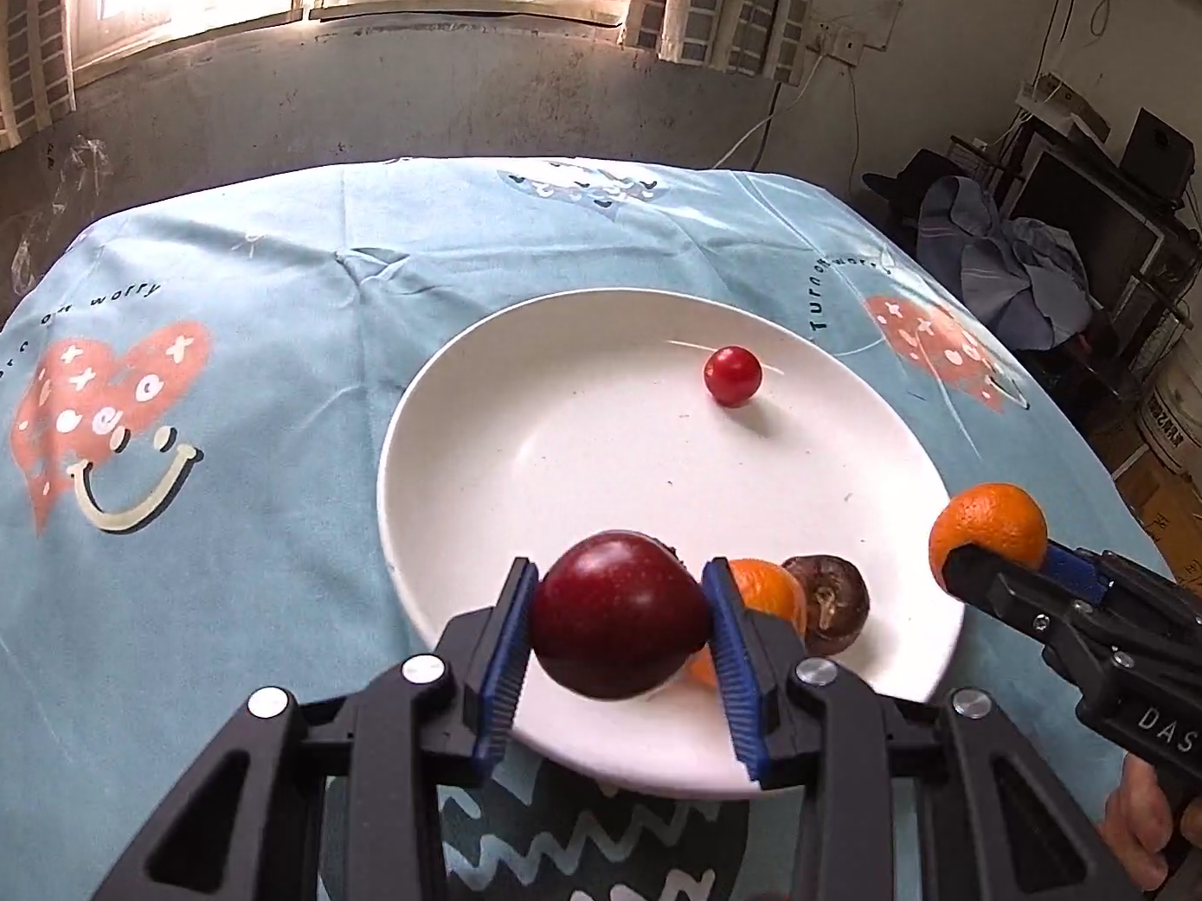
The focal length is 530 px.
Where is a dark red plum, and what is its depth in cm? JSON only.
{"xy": [619, 613], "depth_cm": 9.9}
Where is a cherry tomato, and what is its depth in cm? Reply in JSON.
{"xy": [733, 375], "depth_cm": 26.7}
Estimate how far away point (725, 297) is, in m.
0.329
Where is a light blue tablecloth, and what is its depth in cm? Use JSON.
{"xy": [229, 371], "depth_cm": 21.5}
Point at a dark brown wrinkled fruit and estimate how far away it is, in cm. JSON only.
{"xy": [831, 600], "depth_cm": 18.3}
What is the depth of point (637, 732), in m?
0.150
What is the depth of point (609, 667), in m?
0.099
